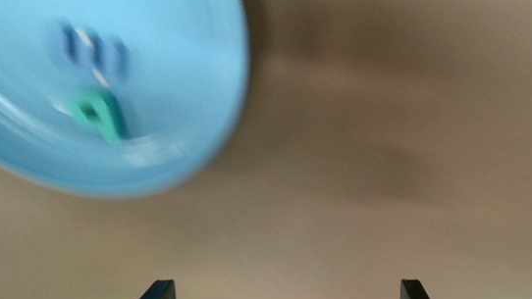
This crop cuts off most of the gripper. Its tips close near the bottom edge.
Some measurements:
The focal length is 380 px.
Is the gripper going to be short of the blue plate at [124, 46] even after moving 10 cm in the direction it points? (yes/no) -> No.
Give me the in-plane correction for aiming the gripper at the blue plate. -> Left: 9.1 cm / up: 11.1 cm.
